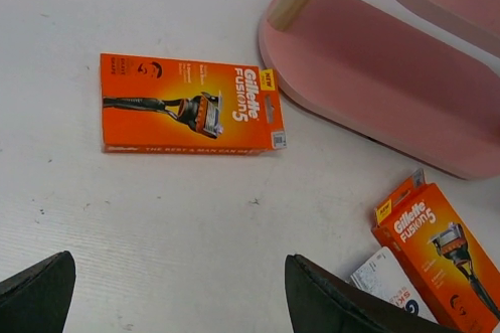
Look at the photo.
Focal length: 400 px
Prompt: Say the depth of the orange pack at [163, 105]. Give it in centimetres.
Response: approx. 40.4 cm

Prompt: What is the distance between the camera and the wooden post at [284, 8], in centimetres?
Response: approx. 43.2 cm

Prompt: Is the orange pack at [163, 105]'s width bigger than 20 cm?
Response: no

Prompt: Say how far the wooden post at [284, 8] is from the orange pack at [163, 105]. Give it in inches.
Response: approx. 6.9 in

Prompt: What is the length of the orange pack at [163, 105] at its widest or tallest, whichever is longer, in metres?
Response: approx. 0.193 m

